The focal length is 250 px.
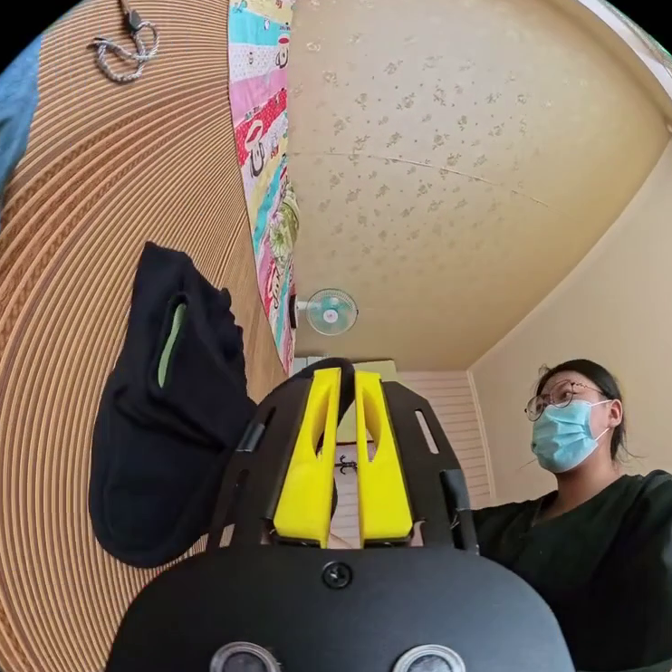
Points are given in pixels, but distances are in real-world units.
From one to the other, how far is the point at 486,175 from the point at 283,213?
4.622ft

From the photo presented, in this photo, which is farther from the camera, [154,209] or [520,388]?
[520,388]

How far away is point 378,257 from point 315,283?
624mm

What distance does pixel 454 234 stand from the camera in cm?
189.9

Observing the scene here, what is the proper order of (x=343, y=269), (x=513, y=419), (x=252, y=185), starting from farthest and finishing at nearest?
(x=513, y=419)
(x=343, y=269)
(x=252, y=185)

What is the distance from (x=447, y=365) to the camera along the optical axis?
4004mm

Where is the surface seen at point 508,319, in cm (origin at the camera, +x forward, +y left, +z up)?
(289.5, -224.6, 29.1)

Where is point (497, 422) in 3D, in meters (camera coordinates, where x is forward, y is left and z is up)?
(3.295, -2.511, -1.265)

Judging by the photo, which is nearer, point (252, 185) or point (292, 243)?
point (252, 185)

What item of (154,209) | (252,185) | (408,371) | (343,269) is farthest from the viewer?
(408,371)

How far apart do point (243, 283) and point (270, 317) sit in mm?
533

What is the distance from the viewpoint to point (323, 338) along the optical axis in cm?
318.1

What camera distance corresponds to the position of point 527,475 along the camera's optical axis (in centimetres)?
250.1

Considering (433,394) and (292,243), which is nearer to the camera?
(292,243)

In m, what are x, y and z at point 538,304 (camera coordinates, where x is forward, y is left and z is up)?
(2.600, -2.519, 0.490)

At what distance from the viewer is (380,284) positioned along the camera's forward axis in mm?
2422

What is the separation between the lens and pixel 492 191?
1529 mm

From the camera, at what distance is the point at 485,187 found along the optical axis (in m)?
1.52

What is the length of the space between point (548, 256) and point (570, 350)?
3.526ft

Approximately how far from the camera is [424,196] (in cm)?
164.1

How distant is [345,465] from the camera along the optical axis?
3.04 metres

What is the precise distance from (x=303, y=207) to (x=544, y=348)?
3050 millimetres

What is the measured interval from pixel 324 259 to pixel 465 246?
1.22 metres
